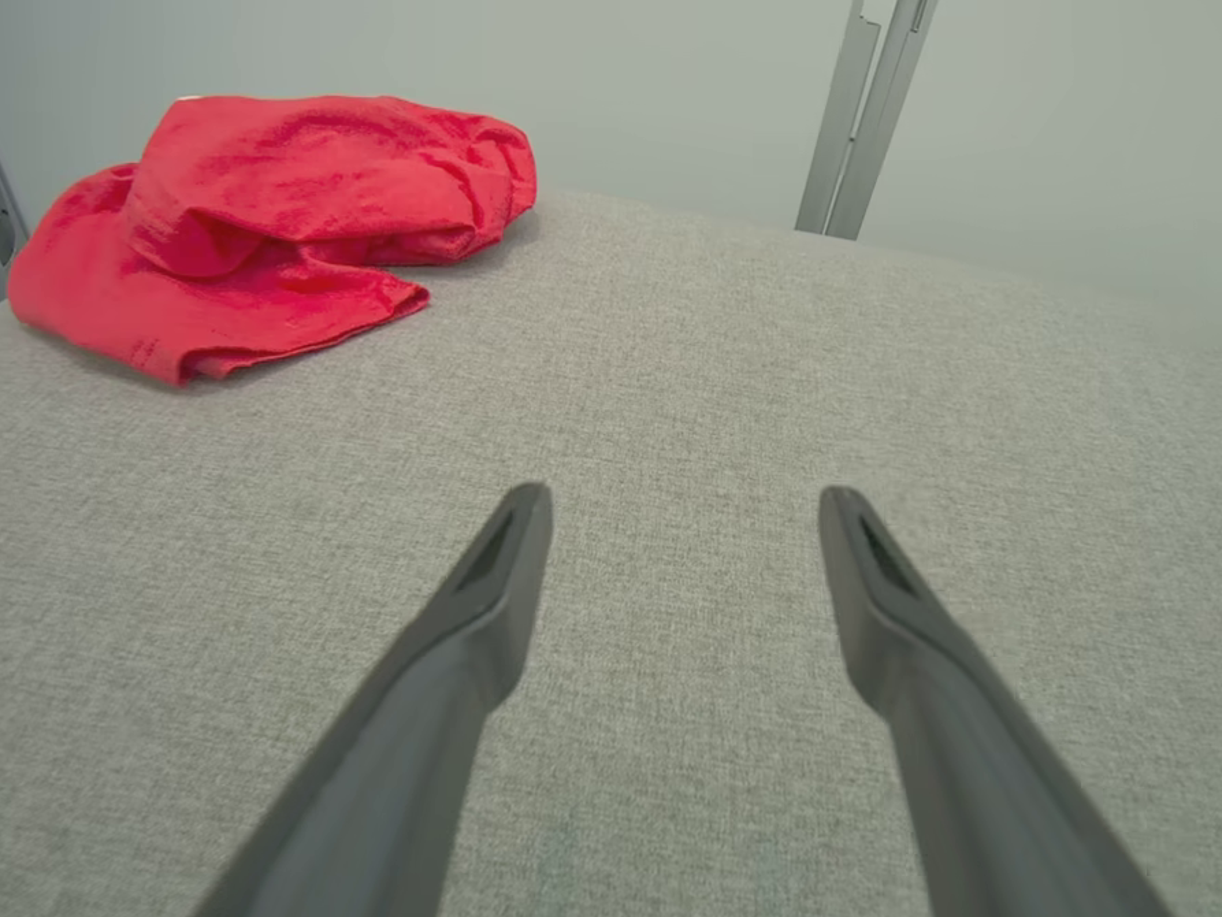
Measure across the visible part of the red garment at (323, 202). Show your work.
Physical span ≈ 24.7 cm
Endpoints: (8, 293), (527, 144)
Apparent span = √((527 − 8)² + (293 − 144)²) = 540 px
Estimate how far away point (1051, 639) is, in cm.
20.9
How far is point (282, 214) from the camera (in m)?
0.283
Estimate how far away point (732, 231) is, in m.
0.420
